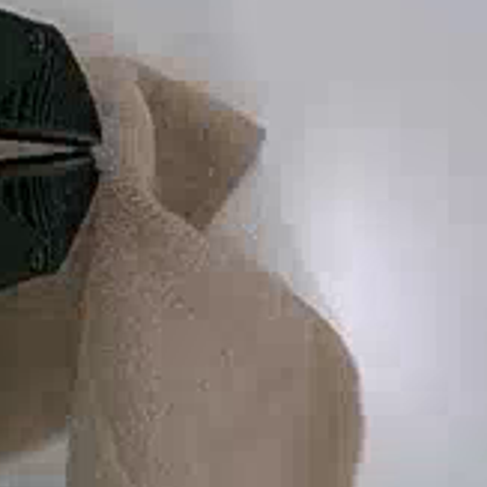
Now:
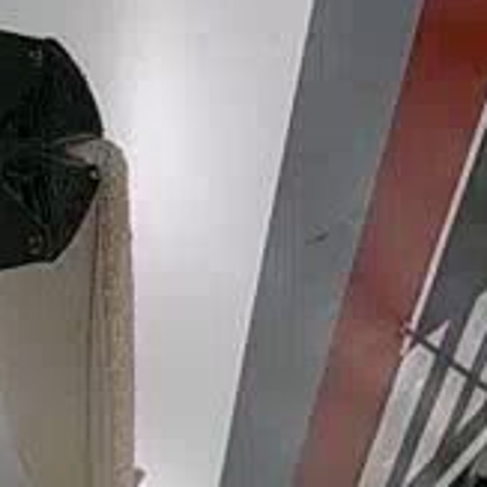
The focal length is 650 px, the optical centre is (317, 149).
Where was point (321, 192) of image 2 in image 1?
out of view
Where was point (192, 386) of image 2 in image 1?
out of view
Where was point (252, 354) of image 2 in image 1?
out of view
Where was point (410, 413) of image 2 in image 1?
out of view
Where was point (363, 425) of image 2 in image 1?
out of view
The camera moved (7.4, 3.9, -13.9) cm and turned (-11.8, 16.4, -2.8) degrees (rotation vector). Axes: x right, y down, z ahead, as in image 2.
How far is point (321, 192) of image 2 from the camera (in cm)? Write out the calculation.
Same point in image 1: out of view, so can't triangulate
Estimated depth ≈ 244.0 cm
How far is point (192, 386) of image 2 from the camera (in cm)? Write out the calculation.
Same point in image 1: out of view, so can't triangulate
Estimated depth ≈ 81.7 cm
